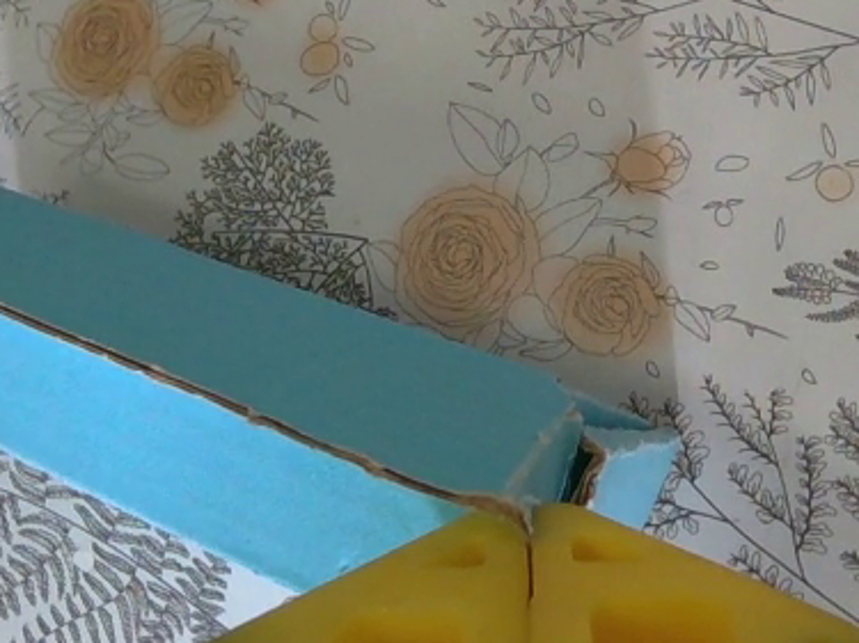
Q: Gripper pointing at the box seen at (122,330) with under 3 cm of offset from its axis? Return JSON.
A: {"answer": false}
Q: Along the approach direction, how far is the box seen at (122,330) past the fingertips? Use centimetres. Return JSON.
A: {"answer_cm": 2.6}
